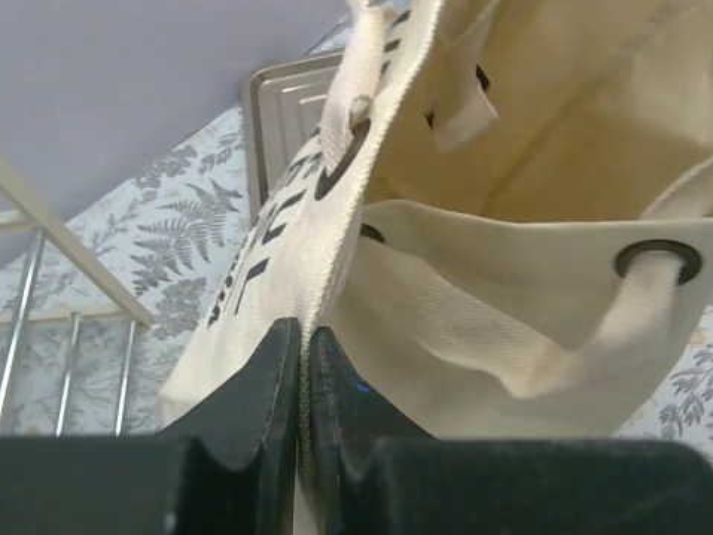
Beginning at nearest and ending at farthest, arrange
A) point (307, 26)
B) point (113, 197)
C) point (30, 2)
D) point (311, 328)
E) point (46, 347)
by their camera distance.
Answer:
point (311, 328)
point (30, 2)
point (46, 347)
point (113, 197)
point (307, 26)

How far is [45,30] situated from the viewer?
20.16 inches

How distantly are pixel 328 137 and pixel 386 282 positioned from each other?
94 mm

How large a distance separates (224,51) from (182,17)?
0.240 ft

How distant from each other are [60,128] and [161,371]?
274 mm

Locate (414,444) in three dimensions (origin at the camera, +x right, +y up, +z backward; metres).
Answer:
(0.003, -0.010, -0.034)

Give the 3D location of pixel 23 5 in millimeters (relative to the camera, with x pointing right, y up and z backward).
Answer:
(-292, 230, -485)

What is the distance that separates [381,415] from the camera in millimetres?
88

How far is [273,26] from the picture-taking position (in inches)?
27.54

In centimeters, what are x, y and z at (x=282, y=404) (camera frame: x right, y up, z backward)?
(-1.2, -2.2, -9.1)

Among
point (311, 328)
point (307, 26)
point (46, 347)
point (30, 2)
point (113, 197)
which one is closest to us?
point (311, 328)

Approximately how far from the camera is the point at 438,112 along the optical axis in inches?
10.89

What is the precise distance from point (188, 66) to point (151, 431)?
0.398 metres

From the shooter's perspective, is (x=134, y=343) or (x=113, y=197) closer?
(x=134, y=343)

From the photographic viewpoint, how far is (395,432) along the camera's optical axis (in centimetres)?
8.1

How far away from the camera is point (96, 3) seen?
531 mm

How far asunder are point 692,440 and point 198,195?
51.5 cm

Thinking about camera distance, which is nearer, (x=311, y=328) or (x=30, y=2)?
(x=311, y=328)

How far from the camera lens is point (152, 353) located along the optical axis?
55.0 cm

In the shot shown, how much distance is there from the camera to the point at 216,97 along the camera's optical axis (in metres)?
0.699

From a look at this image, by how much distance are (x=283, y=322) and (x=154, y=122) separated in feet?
1.935

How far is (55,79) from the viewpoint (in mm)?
546

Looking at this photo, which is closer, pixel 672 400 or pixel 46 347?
pixel 672 400
